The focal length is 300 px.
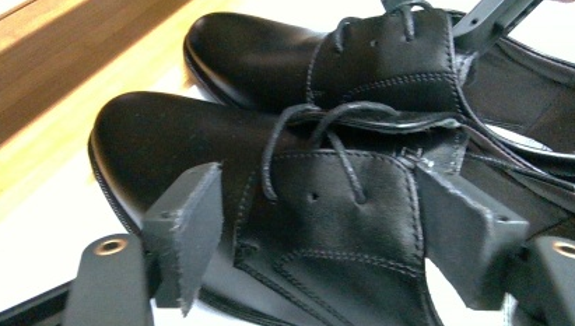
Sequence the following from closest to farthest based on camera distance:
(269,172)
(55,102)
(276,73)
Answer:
1. (269,172)
2. (276,73)
3. (55,102)

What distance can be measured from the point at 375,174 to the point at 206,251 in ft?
0.174

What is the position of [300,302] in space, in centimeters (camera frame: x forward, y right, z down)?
(10.0, 0.4, 4.6)

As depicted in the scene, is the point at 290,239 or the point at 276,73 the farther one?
the point at 276,73

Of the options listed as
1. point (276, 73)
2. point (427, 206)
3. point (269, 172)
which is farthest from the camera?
point (276, 73)

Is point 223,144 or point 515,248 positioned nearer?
point 515,248

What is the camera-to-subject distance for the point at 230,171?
127mm

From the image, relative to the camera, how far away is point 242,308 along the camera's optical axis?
5.28 inches

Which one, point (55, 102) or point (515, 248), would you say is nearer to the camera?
point (515, 248)

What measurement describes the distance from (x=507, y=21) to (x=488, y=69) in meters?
0.047

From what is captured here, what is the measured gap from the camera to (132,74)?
257 mm

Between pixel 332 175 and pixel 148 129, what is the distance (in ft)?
0.387

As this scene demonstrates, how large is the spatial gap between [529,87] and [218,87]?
19.0 cm

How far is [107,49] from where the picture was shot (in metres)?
0.273

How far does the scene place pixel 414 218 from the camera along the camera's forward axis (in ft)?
0.269

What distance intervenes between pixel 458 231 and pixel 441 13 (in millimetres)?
106

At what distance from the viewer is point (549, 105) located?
16.5cm

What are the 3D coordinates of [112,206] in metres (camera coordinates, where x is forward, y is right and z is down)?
(0.171, -0.098, 0.024)

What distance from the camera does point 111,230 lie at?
0.624 feet

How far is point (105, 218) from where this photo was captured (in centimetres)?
19.4

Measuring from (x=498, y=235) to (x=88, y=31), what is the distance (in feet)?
1.151

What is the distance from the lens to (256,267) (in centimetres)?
10.5

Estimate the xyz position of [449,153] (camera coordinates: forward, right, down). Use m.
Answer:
(0.097, 0.052, -0.003)
